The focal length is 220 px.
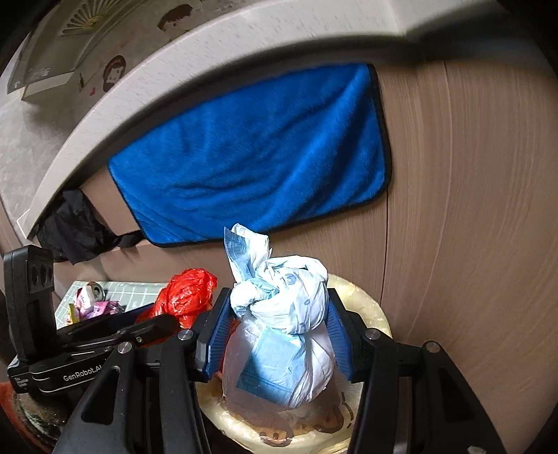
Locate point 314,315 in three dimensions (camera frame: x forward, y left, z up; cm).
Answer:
(9.8, -1.8, -3.8)

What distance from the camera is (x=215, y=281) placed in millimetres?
188

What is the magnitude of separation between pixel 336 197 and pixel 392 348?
7.26 inches

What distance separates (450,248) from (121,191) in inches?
16.67

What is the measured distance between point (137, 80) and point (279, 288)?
0.834ft

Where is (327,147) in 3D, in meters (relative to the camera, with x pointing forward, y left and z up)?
(0.193, -0.049, 0.086)

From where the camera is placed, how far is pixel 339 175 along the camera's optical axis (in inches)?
8.27

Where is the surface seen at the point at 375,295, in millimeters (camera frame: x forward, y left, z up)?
(330, -168, -102)

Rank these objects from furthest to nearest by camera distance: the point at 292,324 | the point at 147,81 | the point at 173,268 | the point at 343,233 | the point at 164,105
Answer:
the point at 173,268
the point at 343,233
the point at 164,105
the point at 147,81
the point at 292,324

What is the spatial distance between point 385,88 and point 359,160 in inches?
3.30

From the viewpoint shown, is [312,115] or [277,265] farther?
[312,115]

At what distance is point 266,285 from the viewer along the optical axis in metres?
0.10

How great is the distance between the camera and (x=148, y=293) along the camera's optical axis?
349 mm

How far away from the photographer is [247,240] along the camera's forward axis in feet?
0.45

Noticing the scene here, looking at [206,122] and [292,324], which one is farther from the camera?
[206,122]

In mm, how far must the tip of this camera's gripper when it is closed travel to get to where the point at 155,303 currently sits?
125

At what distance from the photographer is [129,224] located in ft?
1.00

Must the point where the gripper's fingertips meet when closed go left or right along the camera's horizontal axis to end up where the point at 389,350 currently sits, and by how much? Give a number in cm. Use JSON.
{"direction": "right", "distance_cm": 4.0}

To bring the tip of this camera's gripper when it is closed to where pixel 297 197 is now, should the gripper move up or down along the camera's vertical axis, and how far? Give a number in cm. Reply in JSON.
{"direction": "up", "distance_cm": 7.8}

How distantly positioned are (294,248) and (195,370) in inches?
9.23

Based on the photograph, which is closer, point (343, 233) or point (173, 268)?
point (343, 233)

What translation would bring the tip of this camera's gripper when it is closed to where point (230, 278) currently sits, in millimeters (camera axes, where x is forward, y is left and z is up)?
(209, 78, -31)

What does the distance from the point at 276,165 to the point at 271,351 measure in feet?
0.58

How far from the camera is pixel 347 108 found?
16.8 centimetres

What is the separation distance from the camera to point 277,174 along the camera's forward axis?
221 millimetres

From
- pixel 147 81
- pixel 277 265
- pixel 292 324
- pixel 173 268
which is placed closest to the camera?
pixel 292 324

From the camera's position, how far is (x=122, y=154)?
0.22 metres
